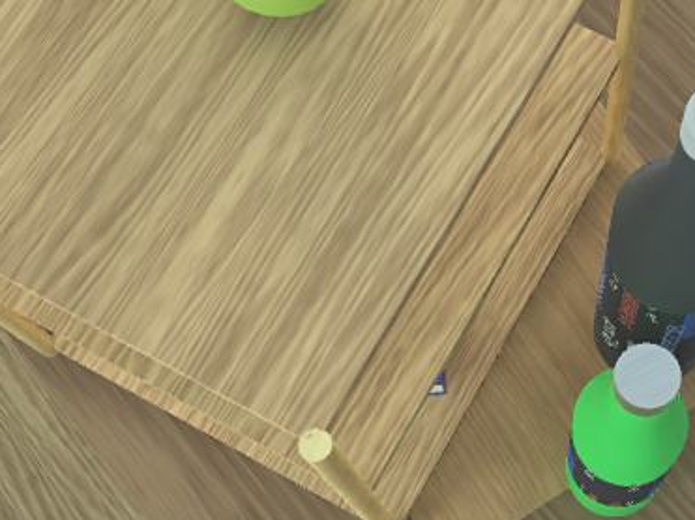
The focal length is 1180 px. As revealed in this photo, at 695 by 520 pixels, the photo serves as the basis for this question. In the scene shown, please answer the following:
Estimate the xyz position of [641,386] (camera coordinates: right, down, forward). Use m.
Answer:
(0.129, 0.056, 0.508)

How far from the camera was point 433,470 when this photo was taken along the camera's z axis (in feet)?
2.421

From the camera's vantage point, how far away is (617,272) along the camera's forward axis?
60.3 centimetres

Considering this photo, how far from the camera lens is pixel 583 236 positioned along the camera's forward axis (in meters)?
0.780

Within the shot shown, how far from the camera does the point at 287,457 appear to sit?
1.983ft

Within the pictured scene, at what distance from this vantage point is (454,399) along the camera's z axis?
745mm

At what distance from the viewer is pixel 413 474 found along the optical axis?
73.2 centimetres

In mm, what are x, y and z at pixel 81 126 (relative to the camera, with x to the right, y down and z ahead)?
(-111, -57, 525)

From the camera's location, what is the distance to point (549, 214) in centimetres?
77.9

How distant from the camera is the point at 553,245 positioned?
77.1 centimetres

